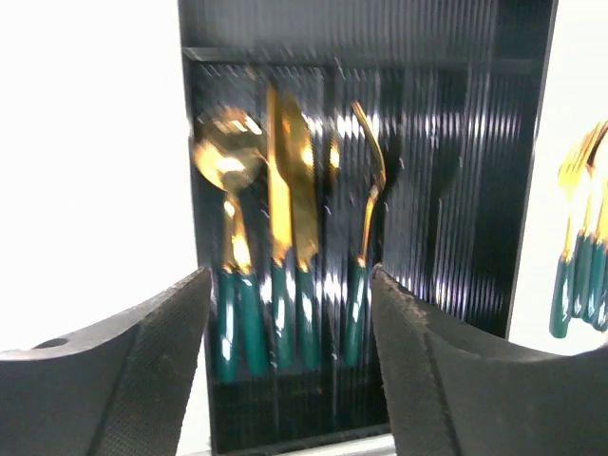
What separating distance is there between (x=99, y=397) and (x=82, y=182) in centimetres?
19.8

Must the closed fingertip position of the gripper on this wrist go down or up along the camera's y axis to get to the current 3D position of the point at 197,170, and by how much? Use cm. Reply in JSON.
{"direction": "up", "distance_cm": 5.2}

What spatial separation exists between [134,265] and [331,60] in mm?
187

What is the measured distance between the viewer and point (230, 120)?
0.21 m

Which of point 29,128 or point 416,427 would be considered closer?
point 416,427

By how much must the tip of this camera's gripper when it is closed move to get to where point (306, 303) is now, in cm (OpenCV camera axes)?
(0.8, 3.6, 12.4)

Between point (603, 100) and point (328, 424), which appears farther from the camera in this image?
point (603, 100)

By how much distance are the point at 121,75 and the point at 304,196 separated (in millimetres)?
133

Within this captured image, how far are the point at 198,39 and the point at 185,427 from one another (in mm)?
273

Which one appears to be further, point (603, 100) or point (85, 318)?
point (603, 100)

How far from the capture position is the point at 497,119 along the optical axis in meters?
0.27

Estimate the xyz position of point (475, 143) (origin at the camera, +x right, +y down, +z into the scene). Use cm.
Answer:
(12.8, -6.5, 27.6)

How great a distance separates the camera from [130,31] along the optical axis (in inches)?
8.45

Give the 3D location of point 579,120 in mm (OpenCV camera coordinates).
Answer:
(221, -89, 296)

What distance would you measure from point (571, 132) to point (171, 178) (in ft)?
1.01

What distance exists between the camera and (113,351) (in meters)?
0.07

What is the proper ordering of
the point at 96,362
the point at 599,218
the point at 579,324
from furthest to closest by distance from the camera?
1. the point at 579,324
2. the point at 599,218
3. the point at 96,362

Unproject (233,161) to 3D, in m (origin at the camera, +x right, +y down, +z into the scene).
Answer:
(-0.042, -0.041, 0.221)

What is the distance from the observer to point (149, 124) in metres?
0.23

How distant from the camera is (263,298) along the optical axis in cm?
26.0

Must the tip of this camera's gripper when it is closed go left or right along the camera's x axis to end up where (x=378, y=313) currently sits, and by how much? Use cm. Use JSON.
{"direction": "right", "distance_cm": 3.1}

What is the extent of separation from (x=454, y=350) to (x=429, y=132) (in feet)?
0.75

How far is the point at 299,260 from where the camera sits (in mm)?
264

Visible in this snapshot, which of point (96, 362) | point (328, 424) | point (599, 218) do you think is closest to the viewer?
point (96, 362)

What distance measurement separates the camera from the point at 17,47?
205 mm

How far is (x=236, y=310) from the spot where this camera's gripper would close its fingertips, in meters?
0.12

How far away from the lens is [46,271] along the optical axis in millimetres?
237
